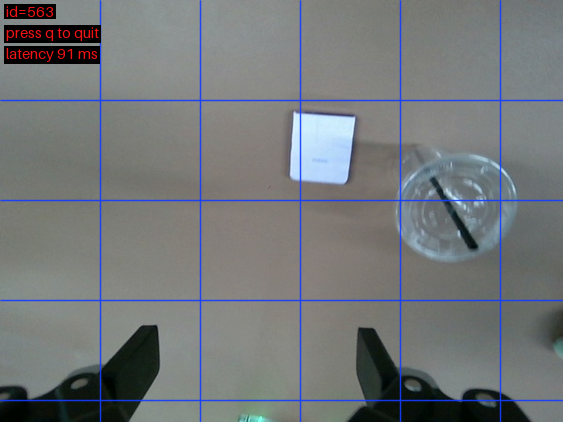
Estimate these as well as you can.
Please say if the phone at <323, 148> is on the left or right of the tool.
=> right
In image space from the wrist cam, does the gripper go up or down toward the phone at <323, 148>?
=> up
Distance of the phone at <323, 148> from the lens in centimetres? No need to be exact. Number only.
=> 43
